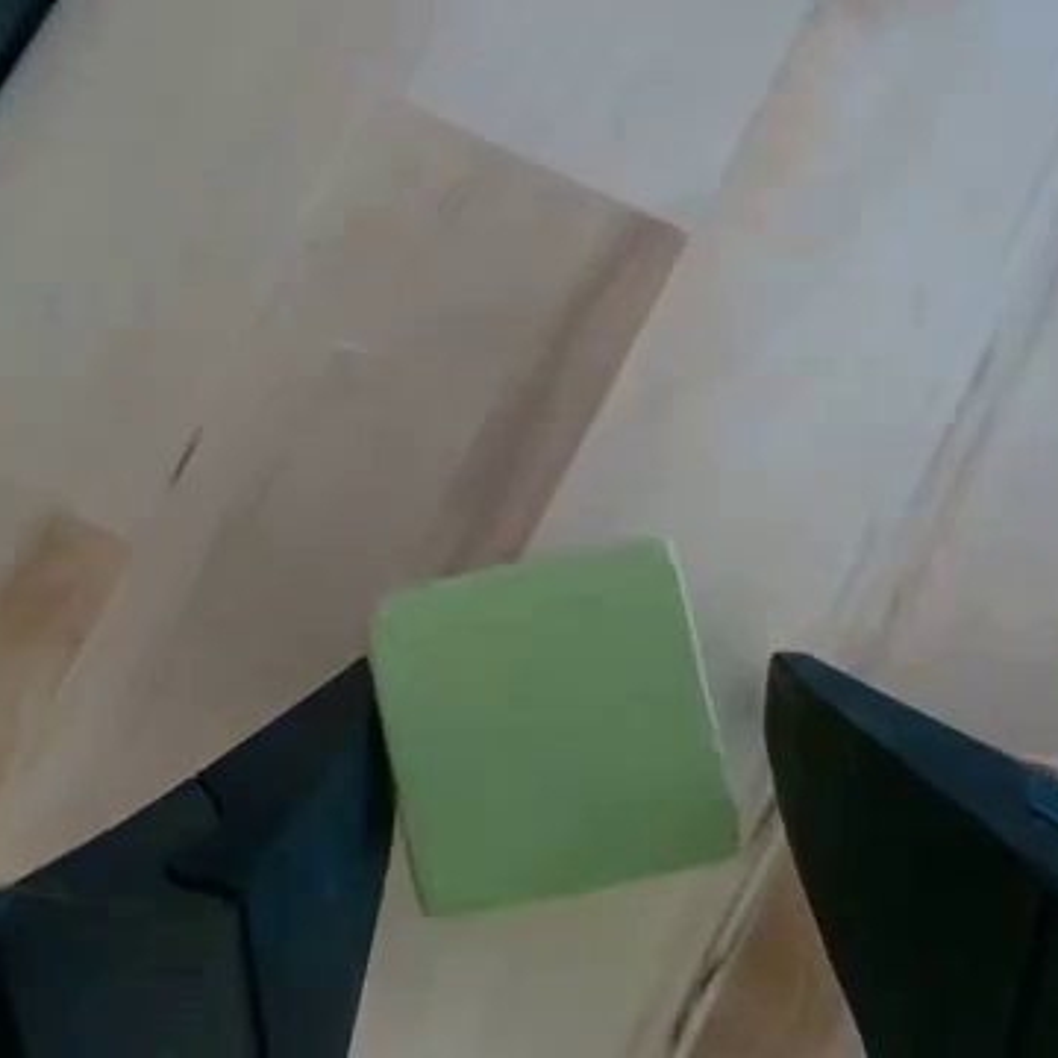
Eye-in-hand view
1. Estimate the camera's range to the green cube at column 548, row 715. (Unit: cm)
I'd estimate 8.8cm.
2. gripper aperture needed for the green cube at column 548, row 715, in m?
It measures about 0.030m.
